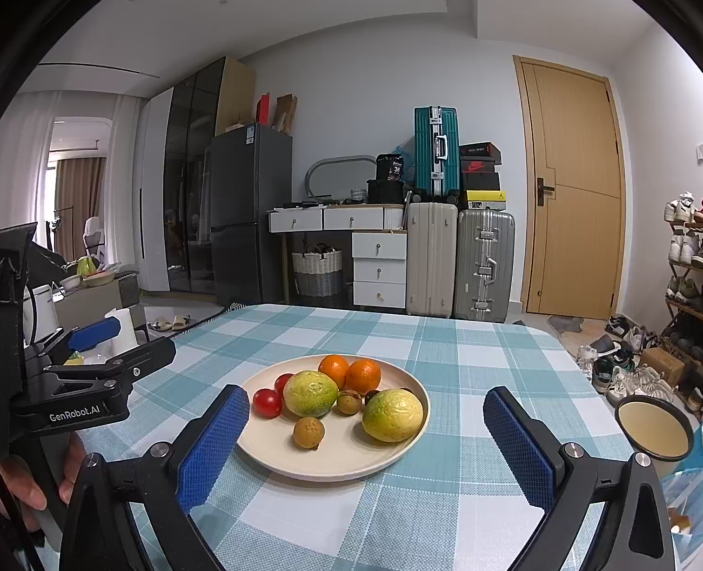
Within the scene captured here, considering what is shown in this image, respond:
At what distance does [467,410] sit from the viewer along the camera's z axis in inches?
10.78

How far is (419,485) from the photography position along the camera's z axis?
0.181 m

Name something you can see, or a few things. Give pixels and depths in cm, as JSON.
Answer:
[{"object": "desk", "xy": [470, 342], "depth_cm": 44.2}]

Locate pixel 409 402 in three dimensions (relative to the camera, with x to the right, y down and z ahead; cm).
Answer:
(4.9, 9.9, 22.6)

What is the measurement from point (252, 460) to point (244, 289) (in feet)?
7.003

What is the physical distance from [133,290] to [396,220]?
1719 mm

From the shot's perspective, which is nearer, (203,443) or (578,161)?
(203,443)

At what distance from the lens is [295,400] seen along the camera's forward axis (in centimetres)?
25.1

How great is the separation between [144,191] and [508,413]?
3638 mm

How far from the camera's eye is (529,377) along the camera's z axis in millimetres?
323

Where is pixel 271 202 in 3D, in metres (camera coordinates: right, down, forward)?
(-0.632, -0.664, 2.131)

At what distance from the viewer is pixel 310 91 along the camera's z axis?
7.231ft

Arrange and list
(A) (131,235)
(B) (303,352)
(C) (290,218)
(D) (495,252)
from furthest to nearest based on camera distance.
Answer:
(A) (131,235) → (C) (290,218) → (D) (495,252) → (B) (303,352)

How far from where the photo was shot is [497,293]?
158.3cm

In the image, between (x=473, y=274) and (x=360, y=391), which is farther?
(x=473, y=274)

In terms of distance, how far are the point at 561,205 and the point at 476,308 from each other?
1232mm

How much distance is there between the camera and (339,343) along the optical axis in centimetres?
45.8

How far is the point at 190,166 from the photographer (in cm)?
230.3
